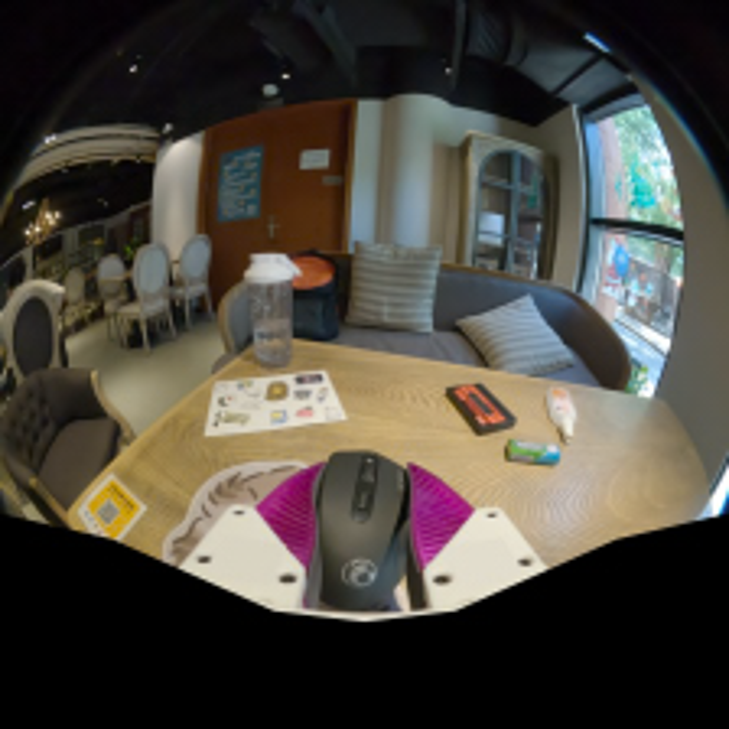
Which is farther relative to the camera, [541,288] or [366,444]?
[541,288]

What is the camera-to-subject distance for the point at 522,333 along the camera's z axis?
44.93 inches

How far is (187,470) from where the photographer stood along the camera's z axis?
0.302 metres

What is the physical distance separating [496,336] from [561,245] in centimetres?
151.4

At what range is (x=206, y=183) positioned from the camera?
2488 millimetres

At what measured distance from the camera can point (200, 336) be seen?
2596mm

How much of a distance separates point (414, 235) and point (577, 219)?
1.498m

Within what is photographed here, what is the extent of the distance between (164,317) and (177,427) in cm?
305.4

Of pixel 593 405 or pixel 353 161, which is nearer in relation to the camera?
pixel 593 405

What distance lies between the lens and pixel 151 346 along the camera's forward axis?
2360mm

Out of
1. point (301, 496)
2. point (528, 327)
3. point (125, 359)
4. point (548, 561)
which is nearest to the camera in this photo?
point (301, 496)

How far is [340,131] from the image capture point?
2116mm

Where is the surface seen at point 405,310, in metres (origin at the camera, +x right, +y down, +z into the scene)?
(0.194, -0.254, 1.353)

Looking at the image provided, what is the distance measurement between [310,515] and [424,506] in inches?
1.86

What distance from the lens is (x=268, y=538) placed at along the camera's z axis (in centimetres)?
8.3

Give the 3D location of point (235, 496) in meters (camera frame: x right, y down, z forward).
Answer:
(-0.150, 0.155, 0.281)

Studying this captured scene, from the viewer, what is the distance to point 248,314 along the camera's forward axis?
1.247 m

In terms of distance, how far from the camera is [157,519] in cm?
22.3

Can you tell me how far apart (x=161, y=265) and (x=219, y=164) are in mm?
1435

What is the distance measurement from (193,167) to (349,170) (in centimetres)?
206.9

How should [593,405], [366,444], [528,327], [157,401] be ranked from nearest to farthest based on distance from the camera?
1. [366,444]
2. [593,405]
3. [528,327]
4. [157,401]

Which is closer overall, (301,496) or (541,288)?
(301,496)

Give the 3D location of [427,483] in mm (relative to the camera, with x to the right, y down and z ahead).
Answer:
(30, 57, 126)
